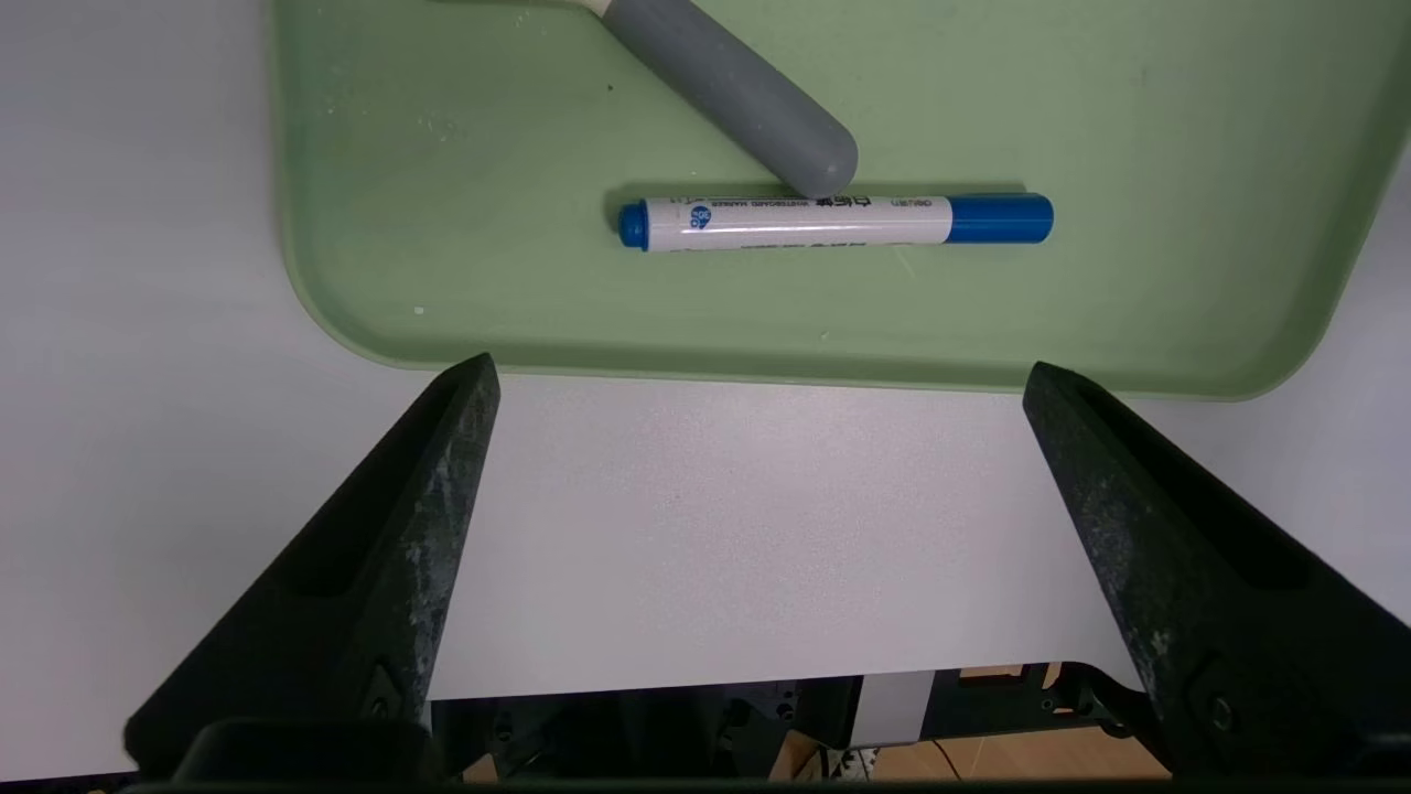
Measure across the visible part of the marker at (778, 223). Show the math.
True size ≈ 14.7 cm
Edge pixels: (614, 225), (1053, 220)
Apparent size = √((1053 - 614)² + (225 - 220)²) = 439 px
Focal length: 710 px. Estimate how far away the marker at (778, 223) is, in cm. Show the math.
Depth = focal length · true size / apparent size = 710 · 14.7 / 439 = 23.8 cm
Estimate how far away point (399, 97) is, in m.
0.199
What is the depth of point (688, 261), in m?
0.233
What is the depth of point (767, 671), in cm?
30.4
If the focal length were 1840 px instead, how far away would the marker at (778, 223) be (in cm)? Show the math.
Depth = focal length · true size / apparent size = 1840 · 14.7 / 439 = 61.6 cm
